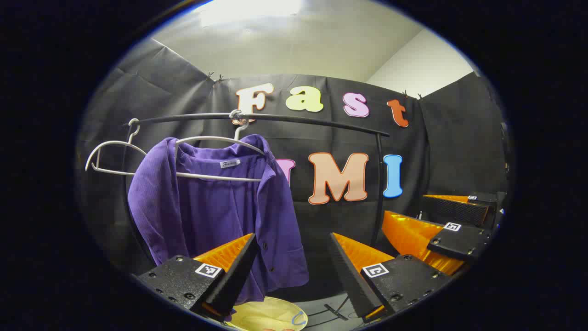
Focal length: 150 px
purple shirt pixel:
(216, 207)
